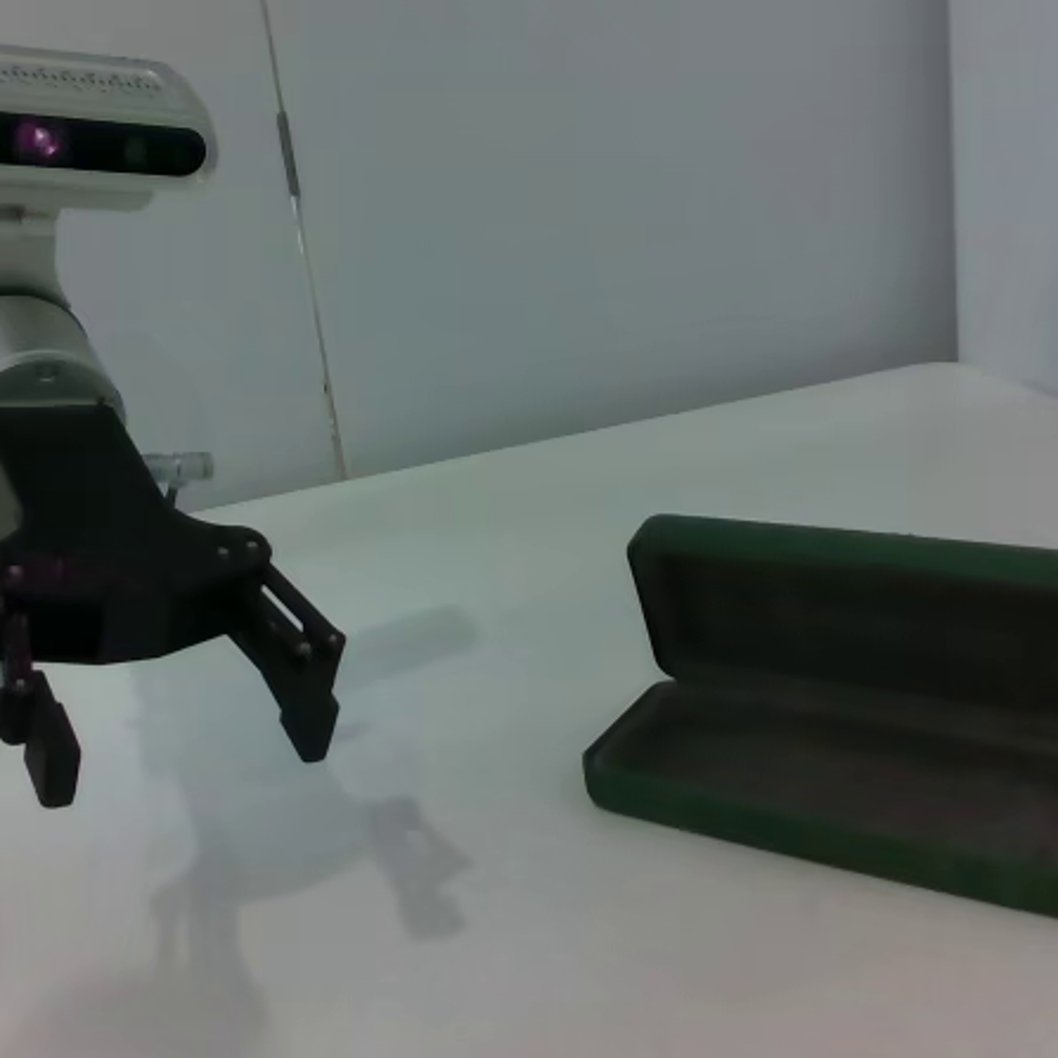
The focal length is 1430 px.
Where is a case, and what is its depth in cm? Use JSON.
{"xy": [900, 708], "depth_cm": 49.2}
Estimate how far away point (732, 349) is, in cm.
87.2
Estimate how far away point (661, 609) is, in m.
0.525
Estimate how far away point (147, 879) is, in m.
0.478
